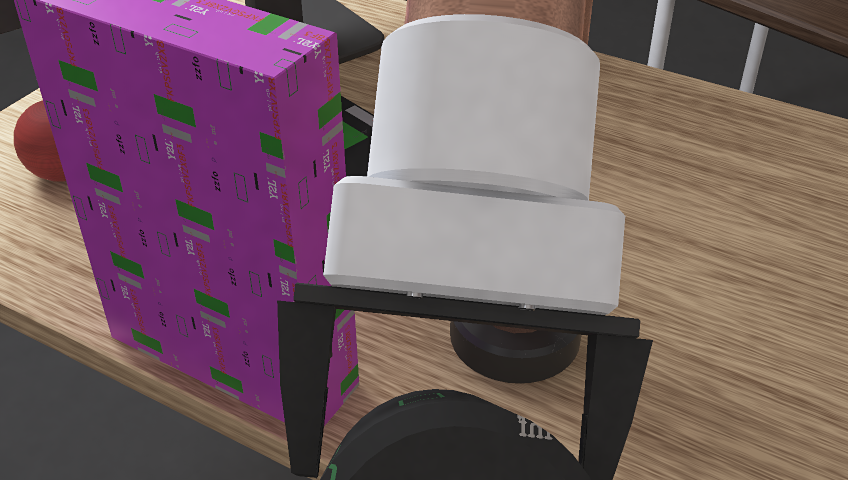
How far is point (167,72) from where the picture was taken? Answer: Roughly 55.1 centimetres from the viewpoint.
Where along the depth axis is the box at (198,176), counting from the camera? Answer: Approximately 59.2 centimetres.
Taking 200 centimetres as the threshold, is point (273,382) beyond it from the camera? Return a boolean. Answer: false
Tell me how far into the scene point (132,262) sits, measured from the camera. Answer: I'd estimate 68.9 centimetres.
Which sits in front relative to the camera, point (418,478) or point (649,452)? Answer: Point (418,478), by the look of it.
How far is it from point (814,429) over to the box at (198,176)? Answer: Estimated: 45.8 centimetres.
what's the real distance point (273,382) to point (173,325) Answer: Roughly 8.8 centimetres in a straight line.
